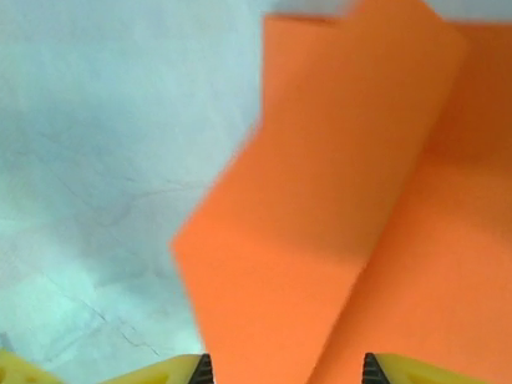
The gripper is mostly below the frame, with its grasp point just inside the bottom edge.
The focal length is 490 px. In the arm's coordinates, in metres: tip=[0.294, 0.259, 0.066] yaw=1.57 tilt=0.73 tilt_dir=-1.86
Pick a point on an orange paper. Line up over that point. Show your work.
Orange paper: at (422, 242)
Where the gripper would land: (415, 283)
Error right in the image ≈ 0.001 m
Error up in the image ≈ 0.012 m
Image right, in the arm's axes = (cos(yaw), sin(yaw)) = (cos(1.57), sin(1.57)) = (0.001, 1.000)
Image up, in the arm's axes = (-sin(yaw), cos(yaw)) = (-1.000, 0.001)
Move = error right × image right + error up × image up = 0.001 × (0.001, 1.000) + 0.012 × (-1.000, 0.001) = (-0.012, 0.001) m
Target = tip + move = (0.294, 0.259) + (-0.012, 0.001) = (0.282, 0.260) m
Length of the move = √((-0.012)² + 0.001²) = 0.012 m
Lined up to begin with (within 0.02 m)? 0.012 < 0.02, so yes
